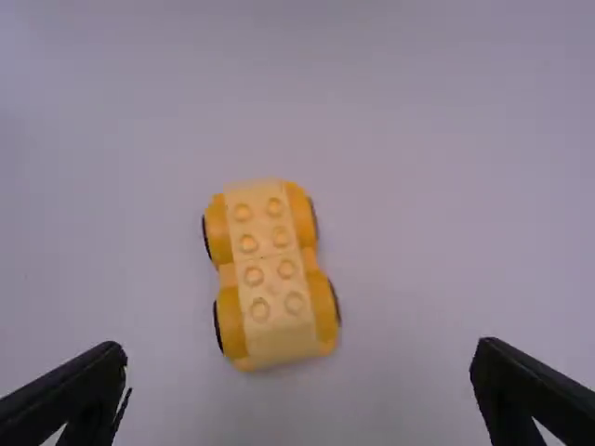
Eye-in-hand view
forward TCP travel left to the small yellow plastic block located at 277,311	6.0 cm
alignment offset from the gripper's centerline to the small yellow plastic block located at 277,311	left: 1.0 cm, down: 3.2 cm
